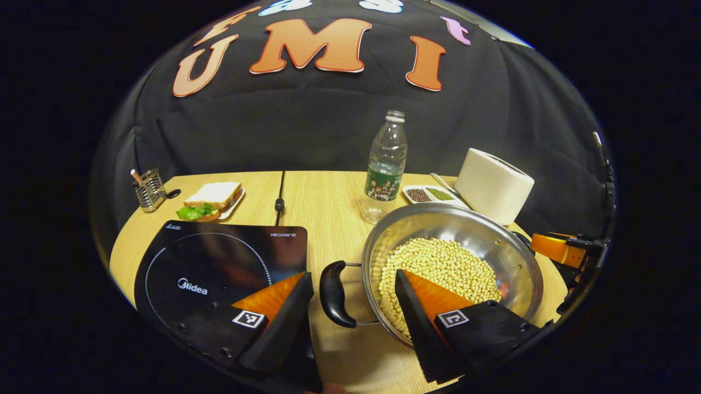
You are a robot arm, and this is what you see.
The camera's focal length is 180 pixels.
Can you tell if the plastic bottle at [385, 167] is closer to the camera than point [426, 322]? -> no
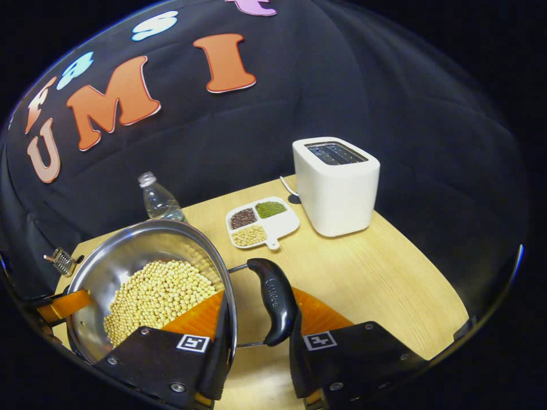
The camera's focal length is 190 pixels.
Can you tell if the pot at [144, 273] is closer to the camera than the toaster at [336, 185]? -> yes
